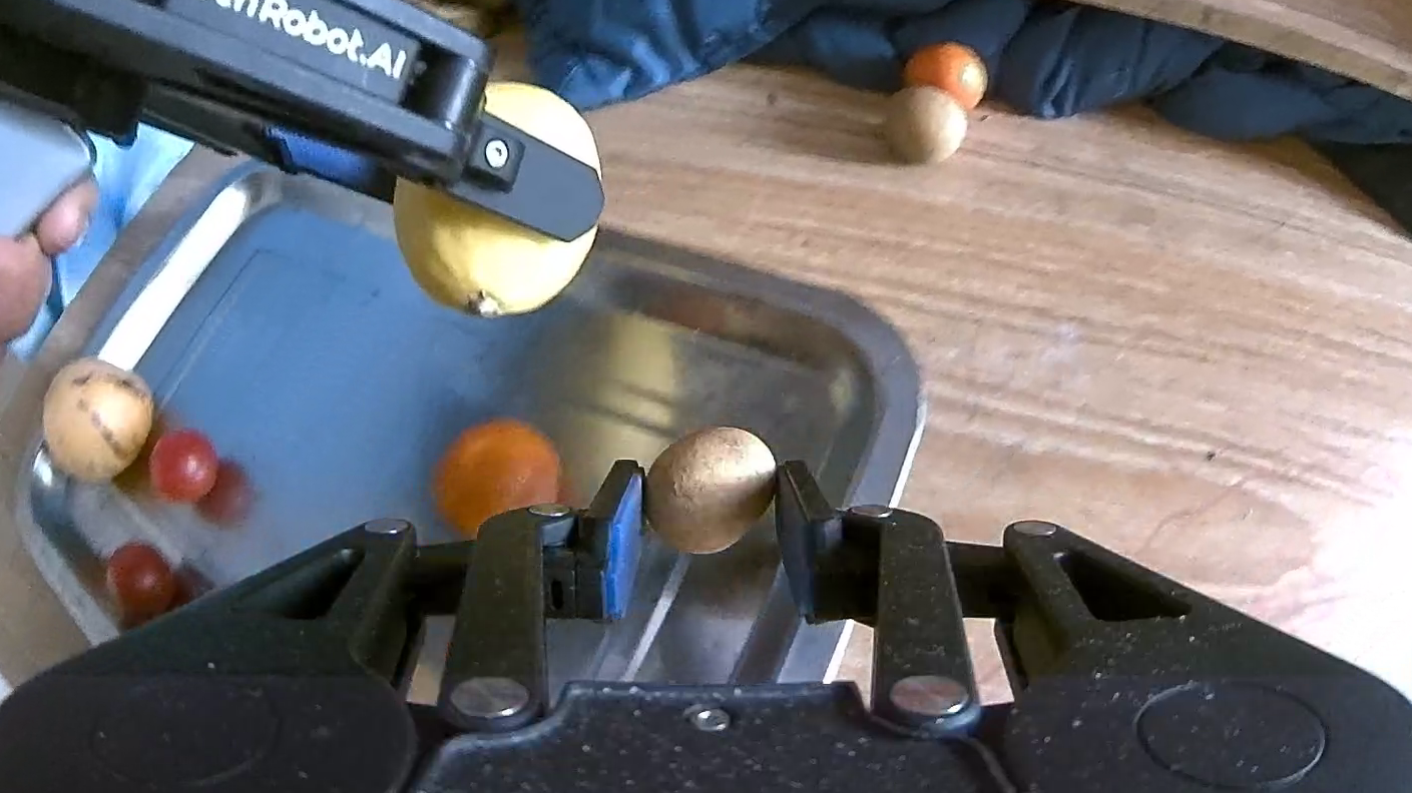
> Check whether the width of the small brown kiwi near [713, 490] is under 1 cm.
no
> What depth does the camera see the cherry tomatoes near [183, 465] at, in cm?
It's roughly 19.5 cm from the lens.
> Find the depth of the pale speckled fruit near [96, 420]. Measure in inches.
About 7.6 in.
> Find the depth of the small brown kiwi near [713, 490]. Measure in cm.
13.6 cm from the camera.
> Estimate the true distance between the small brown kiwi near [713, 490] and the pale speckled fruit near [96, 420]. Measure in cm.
22.3 cm
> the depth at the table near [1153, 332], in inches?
Depth: 8.0 in.
